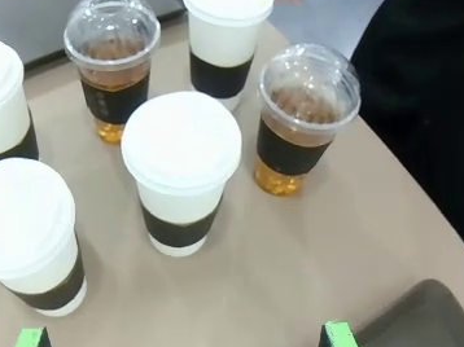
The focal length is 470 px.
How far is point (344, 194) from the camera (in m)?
0.52
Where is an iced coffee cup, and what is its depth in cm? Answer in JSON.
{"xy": [309, 88], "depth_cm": 36.9}
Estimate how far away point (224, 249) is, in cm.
48.0
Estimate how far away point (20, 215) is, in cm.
30.3
